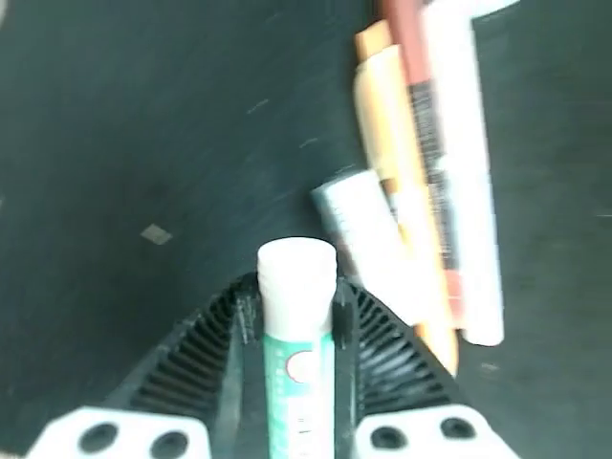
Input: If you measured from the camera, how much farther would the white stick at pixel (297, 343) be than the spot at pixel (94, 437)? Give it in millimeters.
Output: 44 mm
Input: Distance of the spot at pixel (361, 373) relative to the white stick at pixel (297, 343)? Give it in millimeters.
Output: 28 mm
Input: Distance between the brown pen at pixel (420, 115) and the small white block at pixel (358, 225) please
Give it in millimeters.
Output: 58 mm
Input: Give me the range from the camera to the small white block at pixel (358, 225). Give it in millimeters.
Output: 171 mm
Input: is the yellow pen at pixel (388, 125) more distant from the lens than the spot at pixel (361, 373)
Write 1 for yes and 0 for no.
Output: 1
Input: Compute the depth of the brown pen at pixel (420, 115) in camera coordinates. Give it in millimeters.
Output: 188 mm
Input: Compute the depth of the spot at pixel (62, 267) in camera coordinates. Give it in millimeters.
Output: 153 mm
